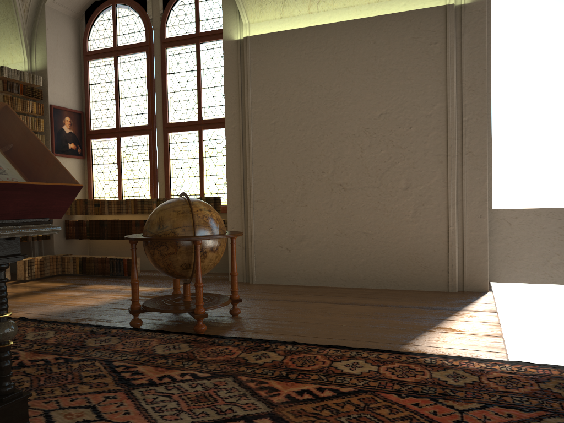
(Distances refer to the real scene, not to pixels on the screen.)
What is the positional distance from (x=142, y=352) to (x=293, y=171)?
13.7 feet

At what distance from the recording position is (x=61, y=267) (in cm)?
936

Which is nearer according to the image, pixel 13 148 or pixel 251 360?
pixel 13 148

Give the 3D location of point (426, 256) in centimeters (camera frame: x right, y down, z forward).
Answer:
(206, 51, 697)

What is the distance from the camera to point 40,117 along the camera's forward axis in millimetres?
9602

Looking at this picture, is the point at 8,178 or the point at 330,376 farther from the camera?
the point at 330,376

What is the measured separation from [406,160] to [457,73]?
1367 mm

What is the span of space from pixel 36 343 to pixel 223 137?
5.45 m

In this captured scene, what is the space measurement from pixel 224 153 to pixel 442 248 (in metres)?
4.36

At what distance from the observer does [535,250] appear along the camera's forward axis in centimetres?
736

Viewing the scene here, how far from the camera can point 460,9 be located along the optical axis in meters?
6.76

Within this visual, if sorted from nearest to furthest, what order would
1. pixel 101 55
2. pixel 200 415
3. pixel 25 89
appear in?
pixel 200 415, pixel 25 89, pixel 101 55

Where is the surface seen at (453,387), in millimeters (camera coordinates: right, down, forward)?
(1158, 1122, 3297)

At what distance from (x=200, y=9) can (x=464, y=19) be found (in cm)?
491

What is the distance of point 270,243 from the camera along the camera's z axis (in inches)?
309

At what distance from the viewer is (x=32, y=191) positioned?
8.65 ft

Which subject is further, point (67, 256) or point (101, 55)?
point (101, 55)

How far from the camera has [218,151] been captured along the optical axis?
363 inches

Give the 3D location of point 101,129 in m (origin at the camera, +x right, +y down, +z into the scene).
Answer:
(-3.77, -1.92, 10.19)

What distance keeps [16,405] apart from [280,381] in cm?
166

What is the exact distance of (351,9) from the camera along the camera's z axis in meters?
7.21

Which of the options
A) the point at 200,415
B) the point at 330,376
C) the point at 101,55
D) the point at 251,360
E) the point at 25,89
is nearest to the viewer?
the point at 200,415

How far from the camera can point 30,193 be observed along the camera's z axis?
264cm
